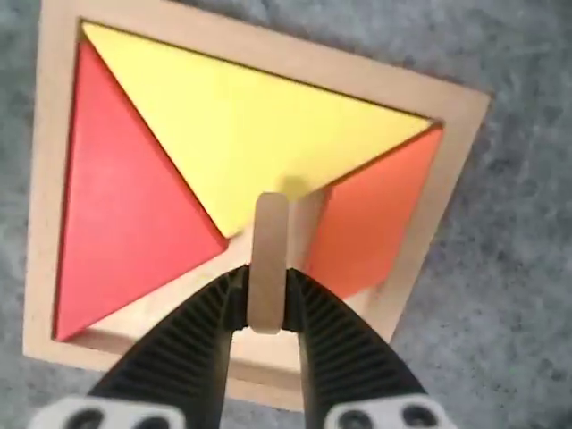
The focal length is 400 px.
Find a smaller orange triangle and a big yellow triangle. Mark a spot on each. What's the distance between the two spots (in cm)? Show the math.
Smaller orange triangle: pixel (366, 232), depth ≈ 12.5 cm
Big yellow triangle: pixel (260, 117), depth ≈ 11.6 cm
Offset across the image ≈ 4.7 cm
Depth offset = 12.5 - 11.6 = 0.9 cm
Total distance = √(offset across the image² + depth offset²) = √(4.7² + 0.9²) = 4.8 cm
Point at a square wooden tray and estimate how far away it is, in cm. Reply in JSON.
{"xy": [269, 53], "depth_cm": 11.1}
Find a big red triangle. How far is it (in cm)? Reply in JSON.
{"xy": [126, 215], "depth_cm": 12.7}
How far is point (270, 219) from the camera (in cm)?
10.7
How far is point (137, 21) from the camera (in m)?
0.11
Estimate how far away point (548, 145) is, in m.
0.12
